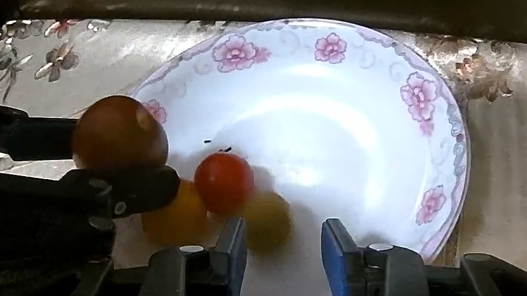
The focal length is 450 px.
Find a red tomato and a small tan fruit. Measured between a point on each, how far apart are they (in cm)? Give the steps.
Red tomato: pixel (224, 183), depth ≈ 19.4 cm
Small tan fruit: pixel (268, 219), depth ≈ 19.7 cm
Gap in the image plane ≈ 2.5 cm
Depth gap = 19.7 − 19.4 = 0.3 cm
Distance = √(gap in the image plane² + depth gap²) = √(2.5² + 0.3²) = 2.5 cm
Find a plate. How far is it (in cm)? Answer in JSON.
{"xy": [415, 88], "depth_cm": 21.5}
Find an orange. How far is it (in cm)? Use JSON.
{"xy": [174, 217], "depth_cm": 18.8}
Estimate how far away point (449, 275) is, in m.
0.090
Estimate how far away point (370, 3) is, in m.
0.264
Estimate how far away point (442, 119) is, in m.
0.195
